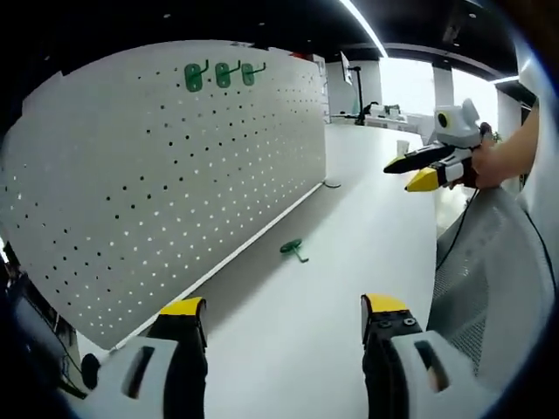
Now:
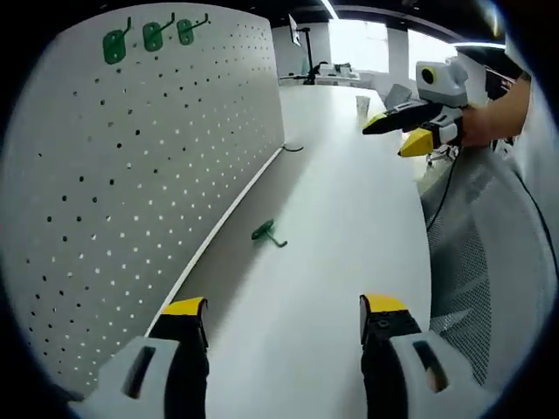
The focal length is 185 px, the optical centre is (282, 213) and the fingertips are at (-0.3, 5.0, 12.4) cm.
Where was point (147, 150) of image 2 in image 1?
[198, 169]
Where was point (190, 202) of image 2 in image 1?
[226, 219]
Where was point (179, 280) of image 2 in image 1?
[202, 278]
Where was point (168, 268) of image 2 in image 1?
[194, 266]
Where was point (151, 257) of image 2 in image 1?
[182, 253]
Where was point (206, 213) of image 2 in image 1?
[238, 231]
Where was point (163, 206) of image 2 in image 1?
[203, 216]
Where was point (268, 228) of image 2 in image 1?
[296, 245]
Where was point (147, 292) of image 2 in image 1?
[170, 280]
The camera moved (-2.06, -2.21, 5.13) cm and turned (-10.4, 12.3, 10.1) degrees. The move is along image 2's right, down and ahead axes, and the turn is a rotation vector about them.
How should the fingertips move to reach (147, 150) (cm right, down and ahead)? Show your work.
In image 1: (198, 169)
Lens distortion: too large to triangulate
Depth: about 15.4 cm
Right of the camera: about -14.8 cm
Down from the camera: about -6.8 cm
Offset = (right, down, depth) - fingertips = (-14.8, -6.8, 15.4) - (-0.3, 5.0, 12.4) = (-14.5, -11.8, 3.0) cm
If I closed now, would that point be between the fingertips? no
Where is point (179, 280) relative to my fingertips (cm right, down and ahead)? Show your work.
In image 1: (202, 278)
Lens distortion: too large to triangulate
Depth: about 23.5 cm
Right of the camera: about -15.5 cm
Down from the camera: about 10.2 cm
Offset = (right, down, depth) - fingertips = (-15.5, 10.2, 23.5) - (-0.3, 5.0, 12.4) = (-15.2, 5.2, 11.1) cm
If I closed now, would that point be between the fingertips? no
